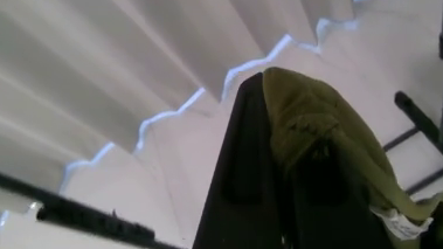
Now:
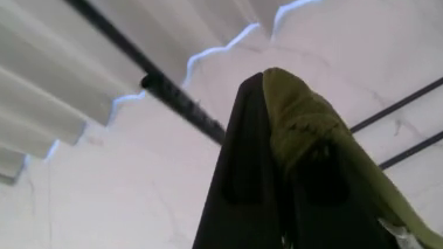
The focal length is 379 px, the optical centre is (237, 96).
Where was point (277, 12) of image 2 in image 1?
[227, 75]
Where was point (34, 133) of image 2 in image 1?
out of view
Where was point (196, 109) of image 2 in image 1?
[108, 222]
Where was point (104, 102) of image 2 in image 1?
[55, 169]
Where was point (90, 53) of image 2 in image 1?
[34, 127]
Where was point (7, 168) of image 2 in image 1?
out of view
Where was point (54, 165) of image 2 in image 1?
[3, 237]
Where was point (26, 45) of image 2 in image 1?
out of view
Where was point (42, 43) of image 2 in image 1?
out of view
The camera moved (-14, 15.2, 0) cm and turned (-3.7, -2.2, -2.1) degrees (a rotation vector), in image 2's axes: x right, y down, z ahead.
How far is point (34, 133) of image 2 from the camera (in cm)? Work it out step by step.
Same point in image 1: out of view, so can't triangulate
Estimated depth ~ 156.2 cm
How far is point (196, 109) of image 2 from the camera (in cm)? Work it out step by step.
Same point in image 1: (108, 222)
Lens distortion: small
With the camera's turn undone = (108, 222) rotated by (3.7, 2.2, 2.1) degrees = (122, 190)
Disparity in y = 190 - 109 = 81 px
Pixels from centre = 190 - 96 = 94 px
Depth = (focal length * move down - pixels from centre * move ahead) / disparity = (379 * 15.2 - 94 * 0) / 81 = (5760.8 - 0) / 81 = 5760.8 / 81 = 71.1 cm
